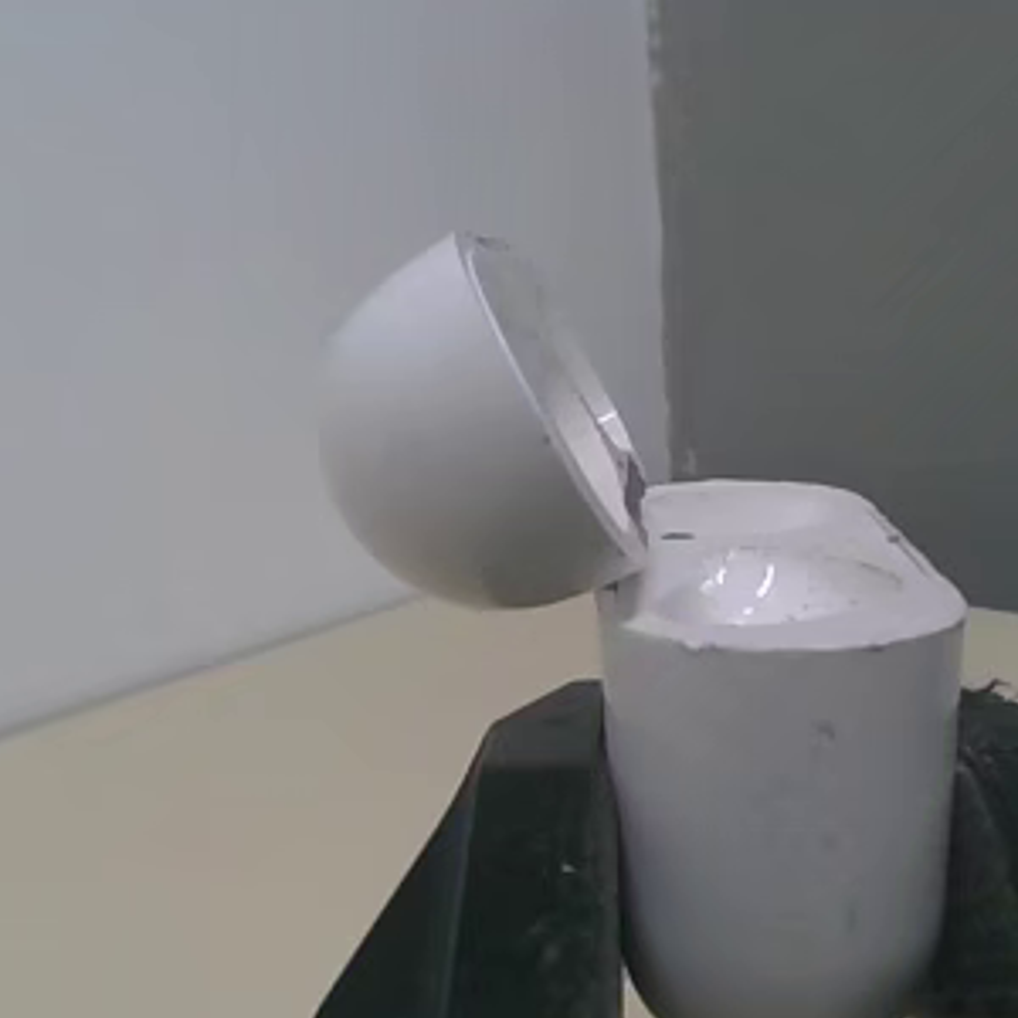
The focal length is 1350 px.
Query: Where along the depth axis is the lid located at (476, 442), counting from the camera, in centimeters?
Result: Estimated at 7.2 centimeters.
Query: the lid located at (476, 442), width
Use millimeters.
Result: 17 millimeters
